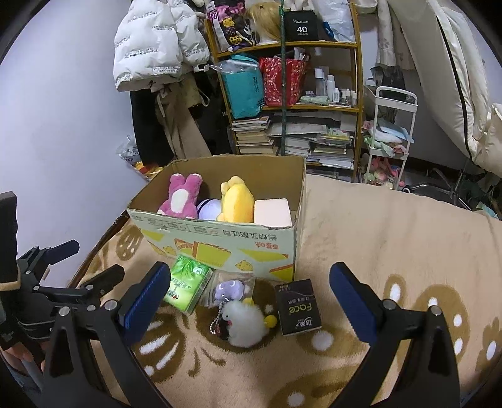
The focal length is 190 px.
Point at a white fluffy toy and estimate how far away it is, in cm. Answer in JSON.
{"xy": [245, 320], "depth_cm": 18.9}
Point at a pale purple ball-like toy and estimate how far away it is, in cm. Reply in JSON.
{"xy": [208, 208], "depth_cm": 30.8}
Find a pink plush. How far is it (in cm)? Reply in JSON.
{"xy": [182, 201], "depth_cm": 30.6}
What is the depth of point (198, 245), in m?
0.239
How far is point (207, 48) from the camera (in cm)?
66.2
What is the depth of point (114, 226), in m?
1.012
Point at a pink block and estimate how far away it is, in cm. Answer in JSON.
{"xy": [272, 212], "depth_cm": 26.9}
